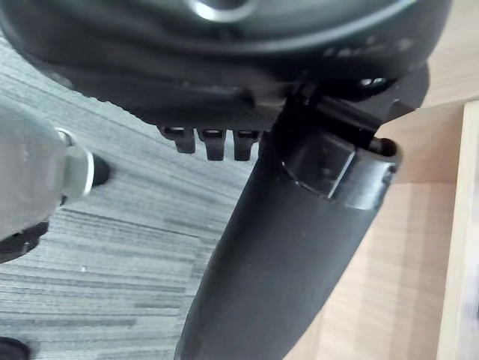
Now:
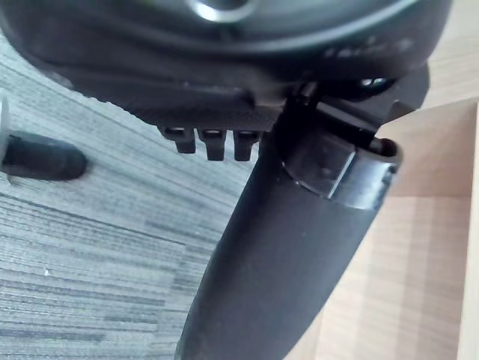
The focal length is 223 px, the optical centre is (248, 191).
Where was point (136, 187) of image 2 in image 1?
[154, 189]
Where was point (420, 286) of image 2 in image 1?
[416, 266]
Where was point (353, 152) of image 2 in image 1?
on the gripper
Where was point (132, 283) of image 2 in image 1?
[157, 274]
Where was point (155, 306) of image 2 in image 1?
[177, 293]
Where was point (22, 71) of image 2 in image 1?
[43, 88]
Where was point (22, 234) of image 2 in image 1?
[60, 237]
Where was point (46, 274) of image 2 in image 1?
[83, 270]
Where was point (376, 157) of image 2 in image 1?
on the gripper
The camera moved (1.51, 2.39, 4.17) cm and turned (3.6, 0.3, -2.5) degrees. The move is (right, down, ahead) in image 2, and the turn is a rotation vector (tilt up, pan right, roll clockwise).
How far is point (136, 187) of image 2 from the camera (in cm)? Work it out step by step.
Same point in image 1: (154, 189)
Lens distortion: small
With the camera's turn undone = (154, 189) rotated by (-3.6, -0.3, 2.5) degrees = (152, 199)
Parallax in x = 152 - 136 = 16 px
Pixels from centre = 152 - 248 = -96 px
Depth = (focal length × move right - pixels from centre × move ahead) / parallax = (223 × 1.51 - (-96) × 4.17) / 16 = (336.73 - (-400.32)) / 16 = 737.05 / 16 = 46.1 cm
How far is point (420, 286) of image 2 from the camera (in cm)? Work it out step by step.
Same point in image 1: (416, 266)
Lens distortion: small
With the camera's turn undone = (416, 266) rotated by (-3.6, -0.3, 2.5) degrees = (414, 289)
Parallax in x = 414 - 420 = -6 px, too small to triangulate
Depth by eye ≈ 54.3 cm
